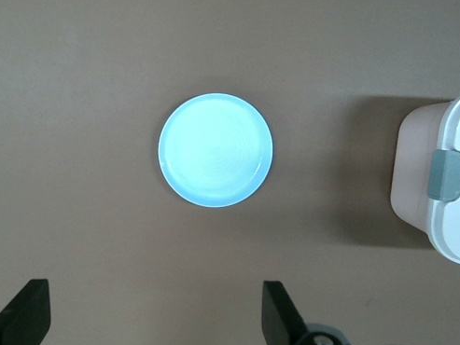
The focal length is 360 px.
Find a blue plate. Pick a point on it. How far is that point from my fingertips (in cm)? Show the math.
Where the fingertips would meet: at (155, 301), depth ≈ 16.4 cm
Blue plate: at (216, 141), depth ≈ 59.9 cm
Ahead = object depth − fingertip depth = 59.9 − 16.4 = 43.5 cm
Right of the fingertips ≈ 7.2 cm
Down from the fingertips ≈ -10.0 cm
Straight-line distance = √(ahead² + right² + down²) = √(43.5² + 7.2² + (-10.0)²) = 45.2 cm
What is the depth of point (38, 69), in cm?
58.8
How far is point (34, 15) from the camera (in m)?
0.58
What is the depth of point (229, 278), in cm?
63.3
